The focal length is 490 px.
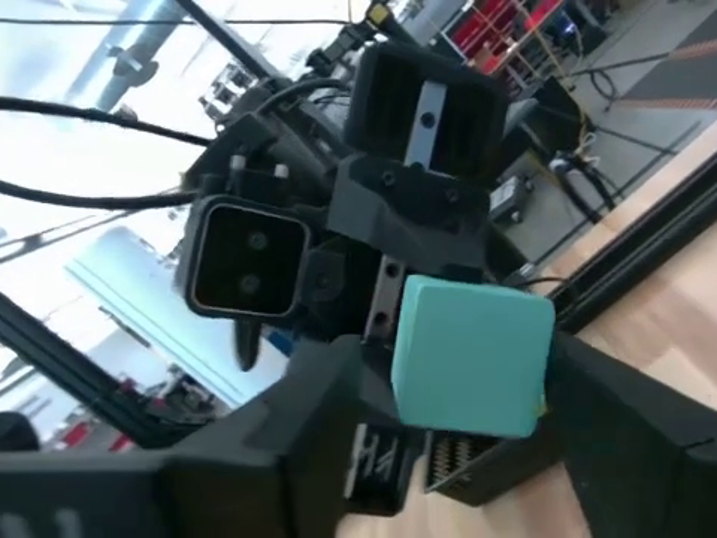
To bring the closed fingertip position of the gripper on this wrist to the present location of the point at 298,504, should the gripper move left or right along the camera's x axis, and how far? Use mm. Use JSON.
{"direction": "left", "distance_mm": 30}

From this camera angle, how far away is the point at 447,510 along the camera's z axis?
0.439 metres

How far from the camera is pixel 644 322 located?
40.3 centimetres

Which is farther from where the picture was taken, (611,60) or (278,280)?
(611,60)

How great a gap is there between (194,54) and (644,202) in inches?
138.18

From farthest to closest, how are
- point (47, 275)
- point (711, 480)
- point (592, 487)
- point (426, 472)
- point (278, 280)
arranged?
point (47, 275) > point (426, 472) > point (278, 280) > point (592, 487) > point (711, 480)

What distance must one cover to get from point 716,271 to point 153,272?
3.602m

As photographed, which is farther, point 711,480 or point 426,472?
point 426,472

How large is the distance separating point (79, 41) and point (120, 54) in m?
0.231

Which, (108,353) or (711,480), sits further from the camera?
(108,353)

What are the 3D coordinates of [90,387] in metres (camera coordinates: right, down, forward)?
(-0.299, 0.133, 0.569)

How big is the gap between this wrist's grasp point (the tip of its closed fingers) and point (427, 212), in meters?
0.079

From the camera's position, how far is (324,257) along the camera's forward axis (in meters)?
0.197

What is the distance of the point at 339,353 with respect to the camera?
0.308ft

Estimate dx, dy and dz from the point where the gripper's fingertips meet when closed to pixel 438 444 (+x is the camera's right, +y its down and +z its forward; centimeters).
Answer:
(5.4, 14.5, 33.7)

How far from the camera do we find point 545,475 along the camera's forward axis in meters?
0.371

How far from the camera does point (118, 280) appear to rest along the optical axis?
3419mm

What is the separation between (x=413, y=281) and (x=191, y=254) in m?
0.117

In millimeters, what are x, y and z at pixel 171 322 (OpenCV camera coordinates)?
(-1283, 367, 3467)

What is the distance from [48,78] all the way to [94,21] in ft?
1.474

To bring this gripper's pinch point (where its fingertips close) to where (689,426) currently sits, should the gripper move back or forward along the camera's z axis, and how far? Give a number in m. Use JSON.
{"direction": "back", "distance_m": 0.049}

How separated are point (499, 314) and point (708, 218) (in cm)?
44.3

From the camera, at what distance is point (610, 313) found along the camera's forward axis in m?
0.452

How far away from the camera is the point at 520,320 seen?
0.099 metres

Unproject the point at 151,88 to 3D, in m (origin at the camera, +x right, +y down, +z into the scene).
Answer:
(-1.394, -1.224, 3.424)

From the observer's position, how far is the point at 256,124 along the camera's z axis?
0.259 meters

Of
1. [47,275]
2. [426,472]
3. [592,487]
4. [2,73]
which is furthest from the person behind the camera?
[47,275]
